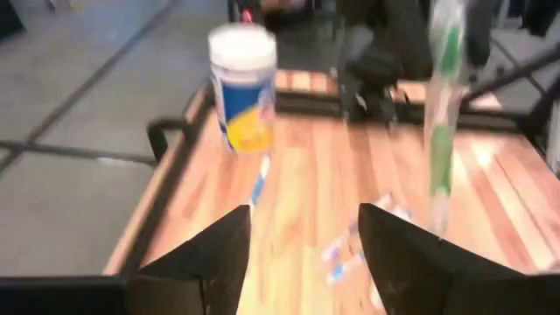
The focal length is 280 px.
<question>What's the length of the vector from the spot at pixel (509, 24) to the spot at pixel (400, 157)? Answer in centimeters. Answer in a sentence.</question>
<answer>The estimated distance from the spot at pixel (400, 157) to the spot at pixel (509, 24) is 240.6 centimeters.</answer>
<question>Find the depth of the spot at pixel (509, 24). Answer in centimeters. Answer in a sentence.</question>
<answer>Looking through the camera, the spot at pixel (509, 24) is about 214.2 centimeters away.</answer>
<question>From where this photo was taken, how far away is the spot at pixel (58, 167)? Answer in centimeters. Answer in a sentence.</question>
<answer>Measured from the camera, the spot at pixel (58, 167) is 161.4 centimeters away.</answer>
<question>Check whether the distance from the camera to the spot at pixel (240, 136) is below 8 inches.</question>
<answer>no</answer>
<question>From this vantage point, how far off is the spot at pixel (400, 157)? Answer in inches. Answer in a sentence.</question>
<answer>The depth of the spot at pixel (400, 157) is 22.6 inches.</answer>
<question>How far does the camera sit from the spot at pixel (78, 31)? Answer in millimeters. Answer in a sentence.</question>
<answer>Measured from the camera, the spot at pixel (78, 31) is 2806 millimeters away.</answer>
